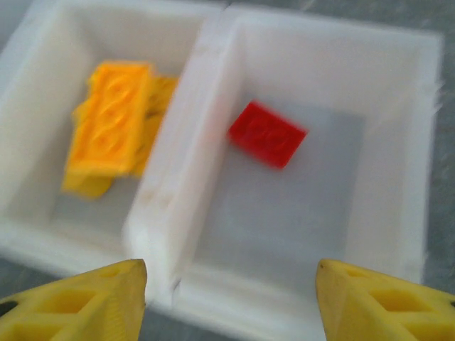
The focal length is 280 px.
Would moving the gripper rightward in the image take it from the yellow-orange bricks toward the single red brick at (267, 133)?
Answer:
yes
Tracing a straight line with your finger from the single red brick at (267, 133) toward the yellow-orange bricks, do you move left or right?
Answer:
left
